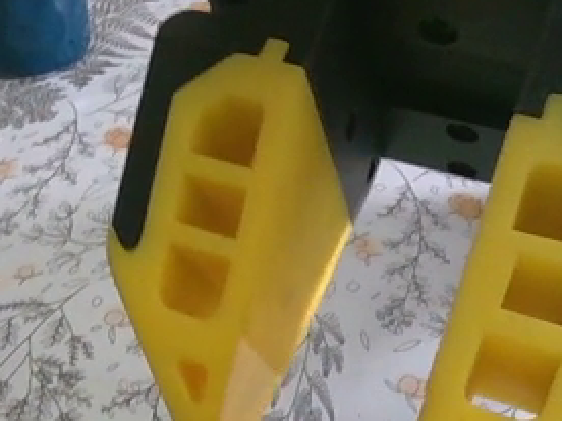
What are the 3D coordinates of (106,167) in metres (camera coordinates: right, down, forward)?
(-0.097, -0.024, 0.445)

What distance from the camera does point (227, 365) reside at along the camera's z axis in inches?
4.64

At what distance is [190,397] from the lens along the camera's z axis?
11.9 cm

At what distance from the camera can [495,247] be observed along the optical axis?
10.7 centimetres

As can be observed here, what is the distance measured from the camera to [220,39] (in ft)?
0.412

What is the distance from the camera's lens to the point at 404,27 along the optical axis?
0.443ft

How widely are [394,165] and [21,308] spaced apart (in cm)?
21.6

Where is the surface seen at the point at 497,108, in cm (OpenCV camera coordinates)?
(4.1, -1.9, 14.8)

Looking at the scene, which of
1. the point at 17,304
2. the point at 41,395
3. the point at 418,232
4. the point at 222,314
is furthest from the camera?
the point at 418,232

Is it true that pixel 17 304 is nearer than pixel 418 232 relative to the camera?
Yes

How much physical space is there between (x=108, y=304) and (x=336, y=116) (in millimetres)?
249

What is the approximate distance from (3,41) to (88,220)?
0.158 metres

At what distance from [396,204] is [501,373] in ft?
1.037

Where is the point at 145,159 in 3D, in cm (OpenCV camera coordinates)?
(-2.1, -0.8, 12.5)

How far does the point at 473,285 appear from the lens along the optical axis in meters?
0.108

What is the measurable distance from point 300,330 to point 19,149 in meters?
0.353

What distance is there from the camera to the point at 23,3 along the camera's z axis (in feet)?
1.569

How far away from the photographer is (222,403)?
0.118 m

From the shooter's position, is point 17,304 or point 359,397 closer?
point 359,397

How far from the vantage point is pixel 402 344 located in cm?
34.8

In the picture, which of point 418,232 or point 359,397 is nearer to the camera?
point 359,397

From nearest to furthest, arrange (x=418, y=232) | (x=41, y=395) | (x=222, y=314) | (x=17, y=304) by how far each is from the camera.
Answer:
(x=222, y=314) → (x=41, y=395) → (x=17, y=304) → (x=418, y=232)

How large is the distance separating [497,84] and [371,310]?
9.23 inches
